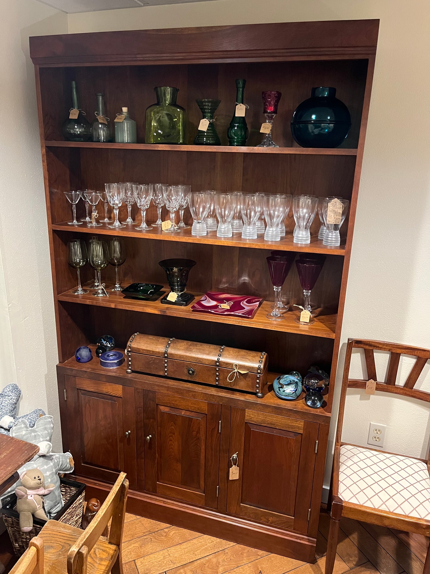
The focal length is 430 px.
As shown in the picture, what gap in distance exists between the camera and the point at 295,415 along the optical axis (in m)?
1.85

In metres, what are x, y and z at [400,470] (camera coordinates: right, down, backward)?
(0.80, 0.80, -1.88)

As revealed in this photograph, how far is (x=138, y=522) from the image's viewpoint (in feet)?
7.20

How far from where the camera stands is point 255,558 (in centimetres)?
202

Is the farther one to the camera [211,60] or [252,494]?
[252,494]

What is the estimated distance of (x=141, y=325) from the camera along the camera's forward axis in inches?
90.4

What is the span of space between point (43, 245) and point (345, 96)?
4.99 ft

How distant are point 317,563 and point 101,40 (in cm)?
244

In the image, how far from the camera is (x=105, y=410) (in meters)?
2.13

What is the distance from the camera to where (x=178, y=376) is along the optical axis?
200cm

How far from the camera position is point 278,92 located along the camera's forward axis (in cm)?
170

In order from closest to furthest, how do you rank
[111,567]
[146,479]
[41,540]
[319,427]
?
[41,540] → [111,567] → [319,427] → [146,479]

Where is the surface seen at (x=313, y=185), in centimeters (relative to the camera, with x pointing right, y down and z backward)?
(43, -44, -188)

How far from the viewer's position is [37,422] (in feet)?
6.31

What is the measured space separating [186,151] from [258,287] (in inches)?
28.2

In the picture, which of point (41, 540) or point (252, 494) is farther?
point (252, 494)

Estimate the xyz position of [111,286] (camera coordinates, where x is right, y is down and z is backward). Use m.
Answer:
(-0.54, 0.00, -2.24)

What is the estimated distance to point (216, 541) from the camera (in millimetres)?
2104

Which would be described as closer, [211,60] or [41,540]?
[41,540]

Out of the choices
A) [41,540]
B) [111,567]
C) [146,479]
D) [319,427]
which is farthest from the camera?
[146,479]

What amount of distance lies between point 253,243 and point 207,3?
3.43 feet

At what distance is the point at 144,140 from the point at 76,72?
0.44m

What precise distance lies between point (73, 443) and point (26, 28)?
1955mm
